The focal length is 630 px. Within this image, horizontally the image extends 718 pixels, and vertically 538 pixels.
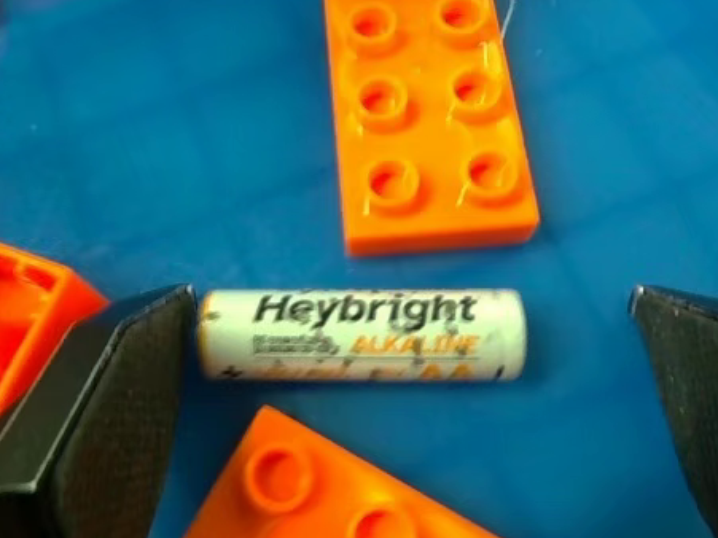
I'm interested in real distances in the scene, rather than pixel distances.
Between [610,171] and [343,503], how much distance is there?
2.97 inches

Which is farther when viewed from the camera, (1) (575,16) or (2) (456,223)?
(1) (575,16)

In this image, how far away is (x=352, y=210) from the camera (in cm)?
10.3

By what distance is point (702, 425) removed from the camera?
0.086 meters

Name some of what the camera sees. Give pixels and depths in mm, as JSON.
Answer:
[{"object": "silver battery", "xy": [362, 333], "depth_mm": 95}]

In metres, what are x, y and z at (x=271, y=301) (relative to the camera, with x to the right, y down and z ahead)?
(-0.014, 0.005, 0.097)

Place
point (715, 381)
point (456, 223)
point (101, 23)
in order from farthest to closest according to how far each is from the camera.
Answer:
1. point (101, 23)
2. point (456, 223)
3. point (715, 381)

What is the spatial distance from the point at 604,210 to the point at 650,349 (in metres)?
0.029

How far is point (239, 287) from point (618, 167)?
7.2 centimetres

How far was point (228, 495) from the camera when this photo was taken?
8.7 centimetres

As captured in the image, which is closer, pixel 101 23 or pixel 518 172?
pixel 518 172

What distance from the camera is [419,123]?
0.356 feet

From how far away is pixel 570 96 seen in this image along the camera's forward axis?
0.402 feet

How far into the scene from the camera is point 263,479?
0.289ft

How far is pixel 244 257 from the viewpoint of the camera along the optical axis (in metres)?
0.110

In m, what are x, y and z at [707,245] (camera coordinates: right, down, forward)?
(0.060, -0.004, 0.113)

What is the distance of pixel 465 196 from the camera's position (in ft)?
0.339

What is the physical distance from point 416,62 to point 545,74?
1.11 inches
